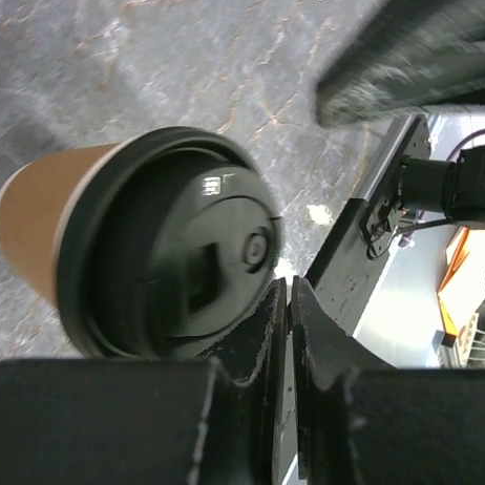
1. Measure how far the black lid at (171, 246) is from the gripper's fingertips.
a) 49 millimeters b) 24 millimeters c) 34 millimeters d) 17 millimeters
a
2. Left of the end effector or right of it, where's the kraft cup at (36, 202)?
a) left b) right
a
3. how far away is the kraft cup at (36, 202) from the camera in this shot
a) 69 millimeters b) 139 millimeters
b
